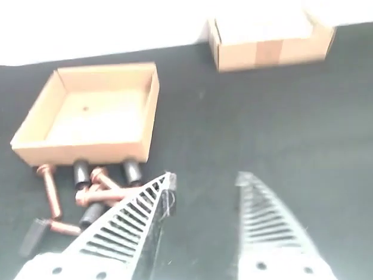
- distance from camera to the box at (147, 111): 344mm
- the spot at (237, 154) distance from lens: 330mm
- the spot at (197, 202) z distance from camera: 293mm
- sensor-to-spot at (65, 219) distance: 293mm
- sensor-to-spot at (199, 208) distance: 289mm
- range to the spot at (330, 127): 344mm
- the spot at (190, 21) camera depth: 505mm
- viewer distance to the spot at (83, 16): 481mm
